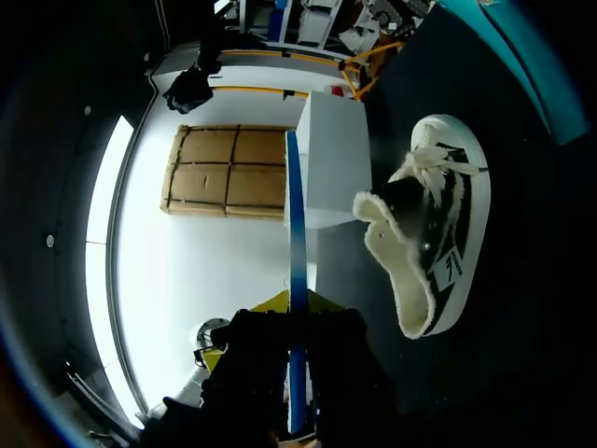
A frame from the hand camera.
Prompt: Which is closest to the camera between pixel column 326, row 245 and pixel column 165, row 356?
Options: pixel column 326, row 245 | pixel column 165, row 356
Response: pixel column 326, row 245

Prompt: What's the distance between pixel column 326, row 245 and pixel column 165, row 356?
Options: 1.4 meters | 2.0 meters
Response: 2.0 meters

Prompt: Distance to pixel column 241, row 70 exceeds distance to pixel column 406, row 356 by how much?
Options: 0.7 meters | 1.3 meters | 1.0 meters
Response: 1.3 meters

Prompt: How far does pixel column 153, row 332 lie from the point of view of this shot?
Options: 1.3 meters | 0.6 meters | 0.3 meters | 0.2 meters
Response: 1.3 meters

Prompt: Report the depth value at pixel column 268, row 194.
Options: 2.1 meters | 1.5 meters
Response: 1.5 meters

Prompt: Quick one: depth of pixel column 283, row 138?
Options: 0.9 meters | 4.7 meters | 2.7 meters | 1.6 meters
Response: 1.6 meters

